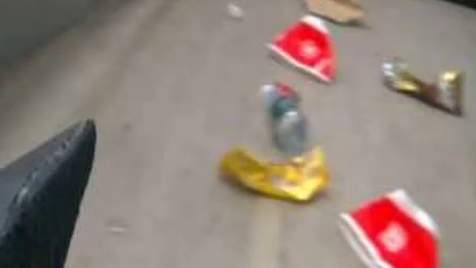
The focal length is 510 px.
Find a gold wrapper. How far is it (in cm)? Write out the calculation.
Position in the image: (297, 180)
Edges: (228, 176), (326, 174)
Span in the image = √((326 − 228)² + (176 − 174)²) = 98 px
Real span ≈ 16.2 cm
Distance from the camera = focal length × real span / span in the image = 510 × 16.2 / 98 = 84.3 cm
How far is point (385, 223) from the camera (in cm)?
74.9
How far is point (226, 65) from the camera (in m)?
1.14
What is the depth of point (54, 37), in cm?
107.0
